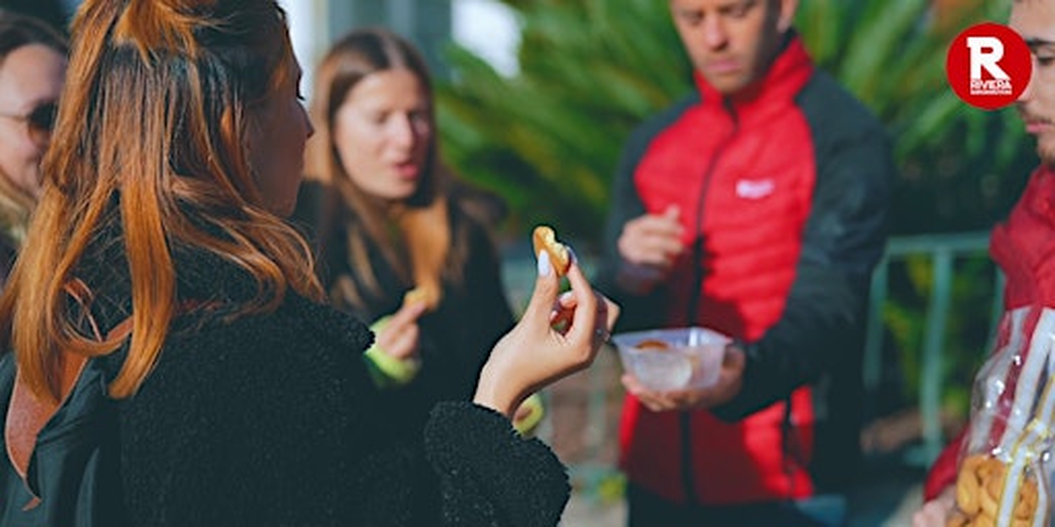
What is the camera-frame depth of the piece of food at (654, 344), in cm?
282.6
